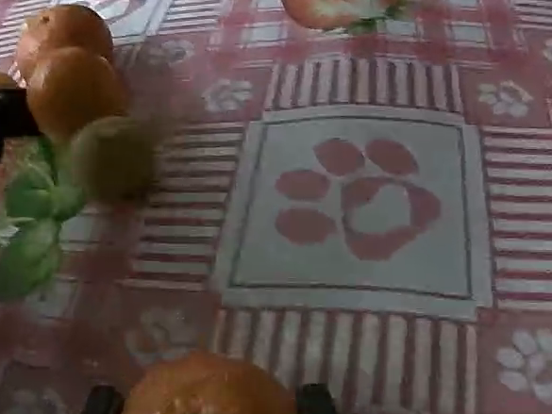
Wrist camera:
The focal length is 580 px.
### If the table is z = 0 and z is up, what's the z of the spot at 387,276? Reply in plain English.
It's 0.0 centimetres up.

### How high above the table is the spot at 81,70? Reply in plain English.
It's 3.1 centimetres up.

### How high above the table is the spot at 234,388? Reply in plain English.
It's 3.4 centimetres up.

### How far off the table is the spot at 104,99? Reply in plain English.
It's 2.0 centimetres up.

